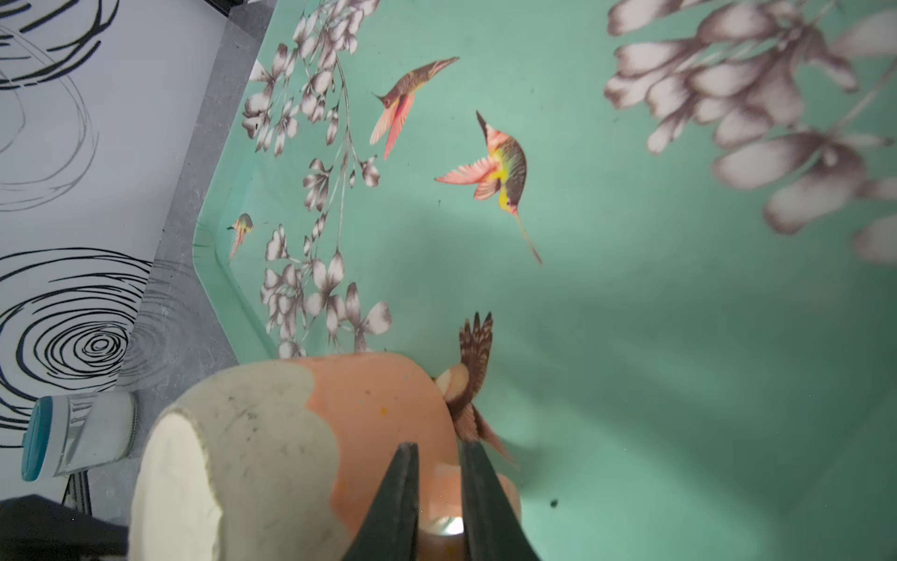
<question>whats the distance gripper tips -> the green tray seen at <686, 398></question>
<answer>8.2 cm</answer>
